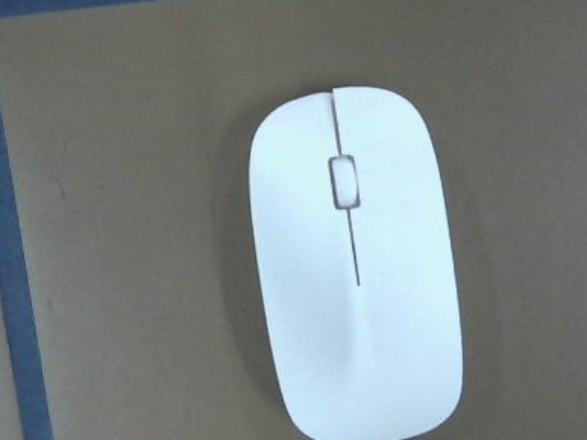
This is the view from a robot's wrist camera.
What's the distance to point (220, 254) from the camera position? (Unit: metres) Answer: Roughly 0.23 metres from the viewpoint.
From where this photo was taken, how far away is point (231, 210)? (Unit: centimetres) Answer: Somewhere near 23 centimetres.
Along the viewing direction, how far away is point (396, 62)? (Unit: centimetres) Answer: The depth is 22 centimetres.
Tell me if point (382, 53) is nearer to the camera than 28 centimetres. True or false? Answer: true
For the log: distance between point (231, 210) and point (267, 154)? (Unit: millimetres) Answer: I'd say 29 millimetres.
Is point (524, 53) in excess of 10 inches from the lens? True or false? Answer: false
